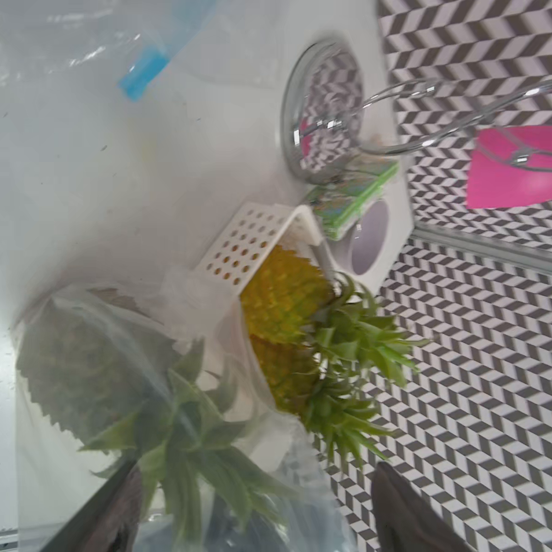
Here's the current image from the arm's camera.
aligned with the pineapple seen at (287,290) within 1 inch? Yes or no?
no
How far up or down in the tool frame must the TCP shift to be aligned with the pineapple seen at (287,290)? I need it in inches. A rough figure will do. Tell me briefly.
You'd move 2 inches down.
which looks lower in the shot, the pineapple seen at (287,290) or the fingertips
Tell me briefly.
In the shot, the fingertips appear lower than the pineapple seen at (287,290).
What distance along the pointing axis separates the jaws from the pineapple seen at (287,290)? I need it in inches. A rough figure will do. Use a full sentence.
The forward offset of the pineapple seen at (287,290) from the gripper's fingertips along the tool axis is 8 inches.
